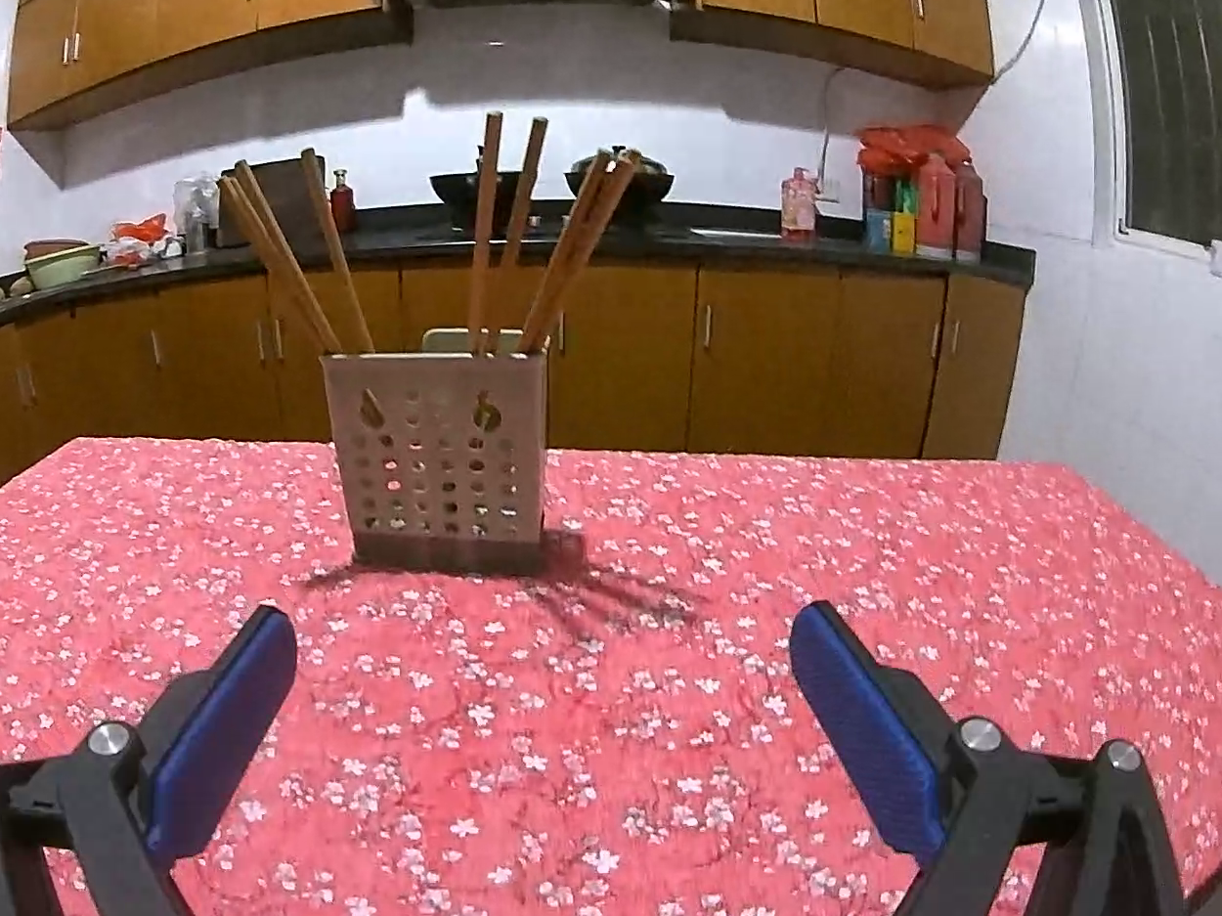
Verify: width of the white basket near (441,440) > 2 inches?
yes
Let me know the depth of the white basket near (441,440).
around 35.1 centimeters
